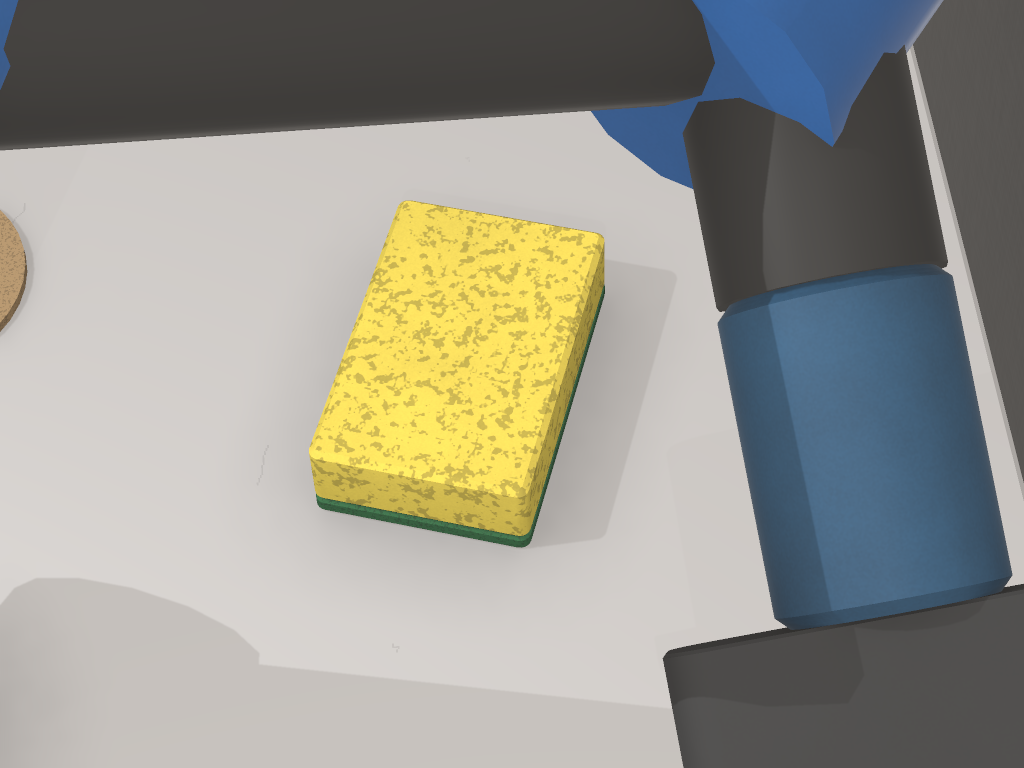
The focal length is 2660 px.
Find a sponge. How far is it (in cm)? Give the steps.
Location: (460, 373)
Opposite edges: (350, 338), (571, 404)
Apparent size = √((571 − 350)² + (404 − 338)²) = 231 px
Real size ≈ 7.7 cm
Depth = focal length × real size / apparent size = 2660 × 7.7 / 231 = 88.7 cm
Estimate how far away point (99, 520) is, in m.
0.884
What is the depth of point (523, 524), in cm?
86.0
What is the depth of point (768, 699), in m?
0.565
